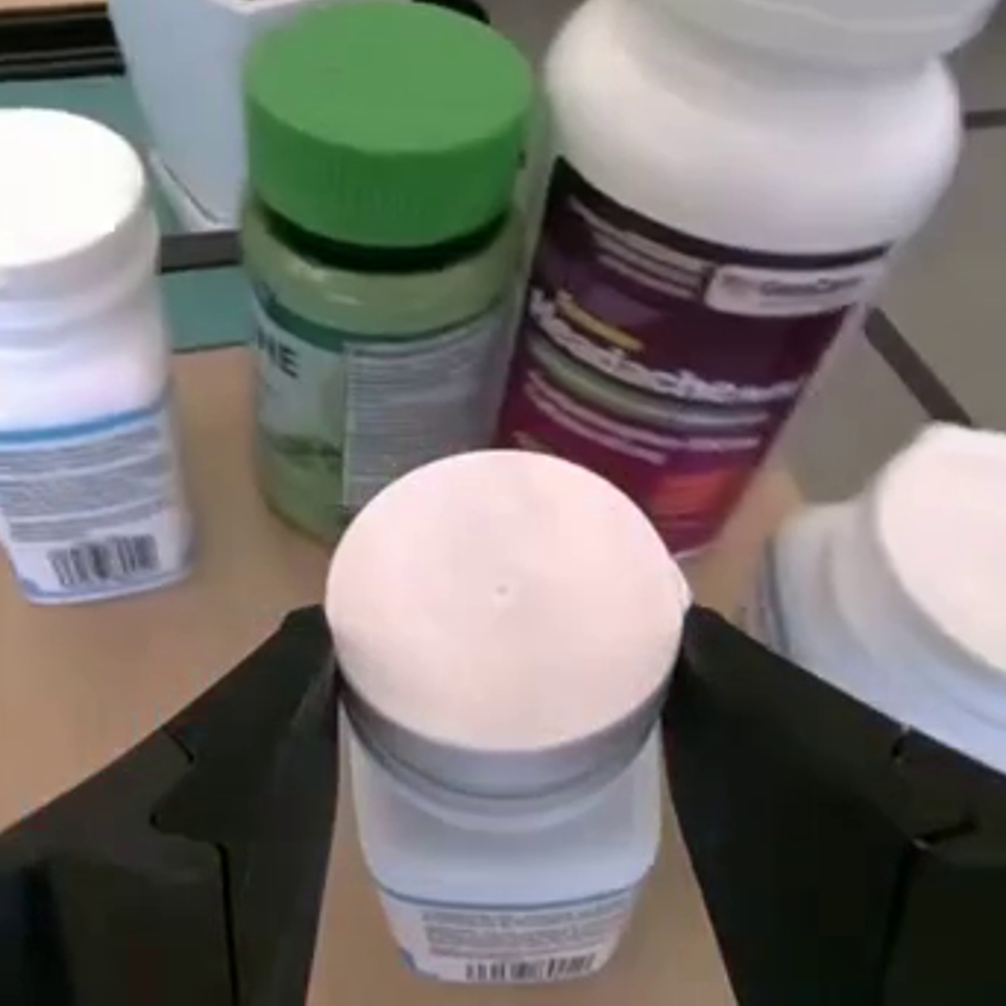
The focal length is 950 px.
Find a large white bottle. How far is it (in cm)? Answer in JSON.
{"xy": [749, 189], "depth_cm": 13.0}
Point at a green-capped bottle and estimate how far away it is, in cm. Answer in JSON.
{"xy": [391, 244], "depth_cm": 14.7}
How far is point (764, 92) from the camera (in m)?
0.125
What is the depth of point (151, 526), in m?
0.179
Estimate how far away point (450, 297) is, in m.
0.158
